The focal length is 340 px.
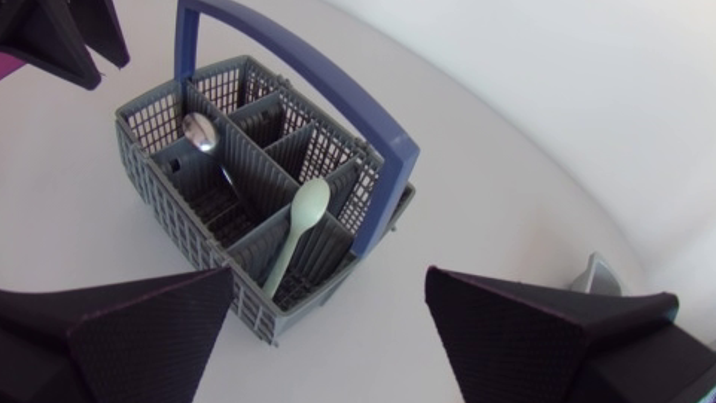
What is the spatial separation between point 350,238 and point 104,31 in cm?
24.8

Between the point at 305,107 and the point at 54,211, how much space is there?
0.995 feet

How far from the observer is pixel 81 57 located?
5.17 inches

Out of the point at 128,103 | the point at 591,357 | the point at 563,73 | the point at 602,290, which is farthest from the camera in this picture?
the point at 563,73

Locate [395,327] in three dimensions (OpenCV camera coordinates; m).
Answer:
(0.039, 0.128, 0.325)

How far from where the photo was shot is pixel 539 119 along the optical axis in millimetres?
606

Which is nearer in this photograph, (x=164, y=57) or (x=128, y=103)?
(x=128, y=103)

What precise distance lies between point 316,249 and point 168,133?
0.597 ft

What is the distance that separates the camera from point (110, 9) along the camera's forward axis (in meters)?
0.176

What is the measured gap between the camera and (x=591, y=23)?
43.3 cm

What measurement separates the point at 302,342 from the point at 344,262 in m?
0.113

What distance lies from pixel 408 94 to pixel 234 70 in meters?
0.338

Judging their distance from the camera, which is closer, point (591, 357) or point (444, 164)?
point (591, 357)

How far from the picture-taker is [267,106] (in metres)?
0.300

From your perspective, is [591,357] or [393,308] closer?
[591,357]

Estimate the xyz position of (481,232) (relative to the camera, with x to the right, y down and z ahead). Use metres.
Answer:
(0.167, 0.043, 0.435)

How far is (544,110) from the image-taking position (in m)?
0.589

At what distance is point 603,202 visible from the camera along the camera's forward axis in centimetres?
60.0

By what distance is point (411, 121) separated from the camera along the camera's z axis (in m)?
0.525

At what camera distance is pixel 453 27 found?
0.599 m

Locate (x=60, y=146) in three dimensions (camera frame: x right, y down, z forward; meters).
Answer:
(-0.373, -0.066, 0.300)

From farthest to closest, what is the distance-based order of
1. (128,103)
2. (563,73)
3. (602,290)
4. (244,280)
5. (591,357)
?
(563,73) > (602,290) > (128,103) > (244,280) > (591,357)

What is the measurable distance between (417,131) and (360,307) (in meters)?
0.297
